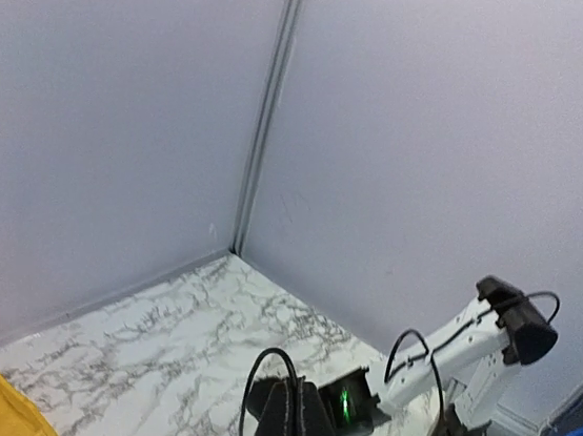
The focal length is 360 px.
The point at (22, 418) from the point at (308, 143), distance? I need it in centimeters. Return JSON. -> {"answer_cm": 85.9}
Is the point at (373, 310) at a shallower depth than the point at (95, 148)? Return JSON. -> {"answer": false}
What's the z-distance of the point at (77, 80) from the camera? I need it in centimeters. Return JSON. -> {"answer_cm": 48.6}
Estimate how far the point at (411, 92) lies from the point at (77, 80) in the physical scene. I need it in centimeters. Return JSON. -> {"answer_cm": 64.4}
Which one is less deep in the scene, the point at (550, 61) or the point at (411, 92)? Return JSON. -> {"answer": "point at (550, 61)"}
